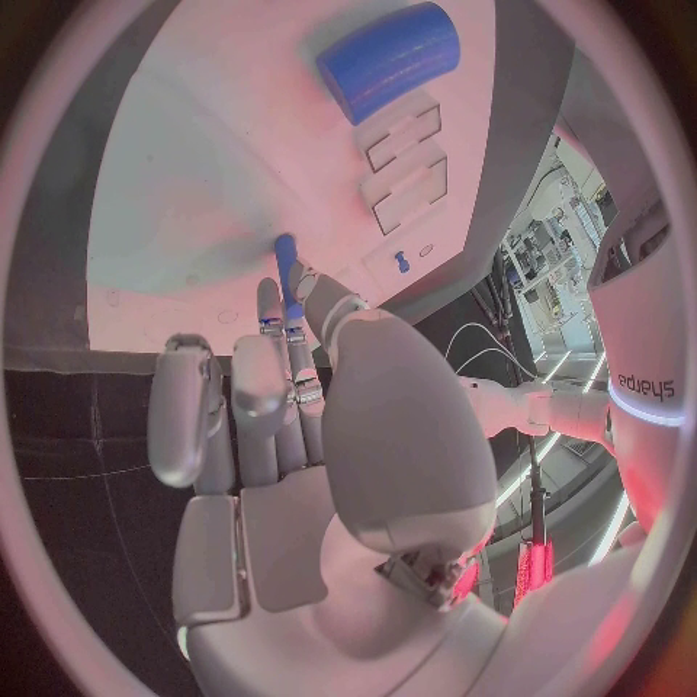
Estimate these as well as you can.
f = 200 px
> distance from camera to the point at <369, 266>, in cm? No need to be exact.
23
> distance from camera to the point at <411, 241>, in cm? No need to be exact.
22
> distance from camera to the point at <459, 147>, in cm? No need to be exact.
12
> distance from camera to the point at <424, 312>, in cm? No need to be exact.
63
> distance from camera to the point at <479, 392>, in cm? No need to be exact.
37
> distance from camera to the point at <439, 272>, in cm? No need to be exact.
36
